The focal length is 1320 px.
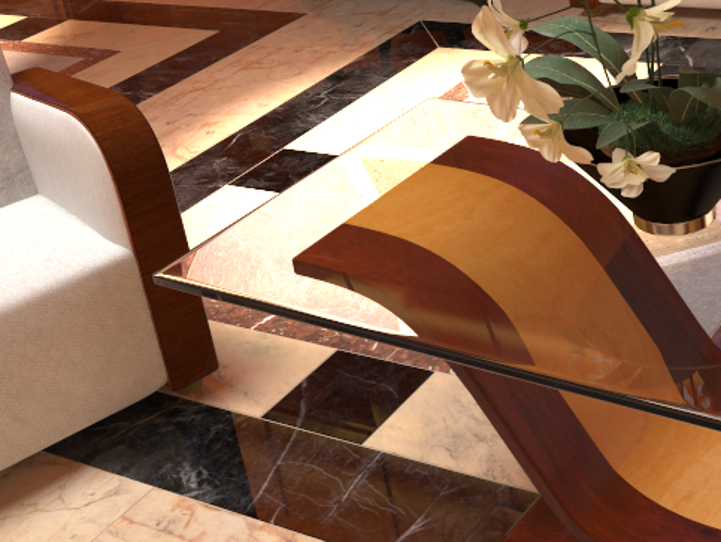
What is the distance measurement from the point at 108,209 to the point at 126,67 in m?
2.25

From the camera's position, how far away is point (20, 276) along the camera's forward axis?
2.44m

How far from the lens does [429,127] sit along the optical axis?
94.1 inches

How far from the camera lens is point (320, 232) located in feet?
6.87

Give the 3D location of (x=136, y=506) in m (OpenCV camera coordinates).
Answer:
(-0.38, 0.40, 2.41)

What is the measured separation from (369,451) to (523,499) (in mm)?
325

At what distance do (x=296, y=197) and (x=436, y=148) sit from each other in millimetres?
264

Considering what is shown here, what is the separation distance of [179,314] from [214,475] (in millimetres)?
323

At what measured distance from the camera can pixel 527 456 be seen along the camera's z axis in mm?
1920

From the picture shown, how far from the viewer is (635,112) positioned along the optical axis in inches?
73.8

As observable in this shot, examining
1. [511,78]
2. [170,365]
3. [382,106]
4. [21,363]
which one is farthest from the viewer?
[382,106]

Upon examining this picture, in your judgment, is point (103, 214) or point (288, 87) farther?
point (288, 87)

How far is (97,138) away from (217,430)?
0.59 m

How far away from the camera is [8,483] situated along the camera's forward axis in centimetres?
256

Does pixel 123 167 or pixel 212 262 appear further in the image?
pixel 123 167

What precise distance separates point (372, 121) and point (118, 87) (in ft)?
3.53

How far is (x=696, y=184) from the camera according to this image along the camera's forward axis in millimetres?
1751

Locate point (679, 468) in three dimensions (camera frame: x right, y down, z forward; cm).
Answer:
(49, 30, 203)

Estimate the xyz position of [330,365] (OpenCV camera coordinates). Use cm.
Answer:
(-6, 18, 269)

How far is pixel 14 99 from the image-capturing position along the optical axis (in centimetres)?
271

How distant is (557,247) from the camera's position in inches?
75.1

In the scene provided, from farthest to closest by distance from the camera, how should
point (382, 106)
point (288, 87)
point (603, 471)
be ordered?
point (288, 87) > point (382, 106) > point (603, 471)
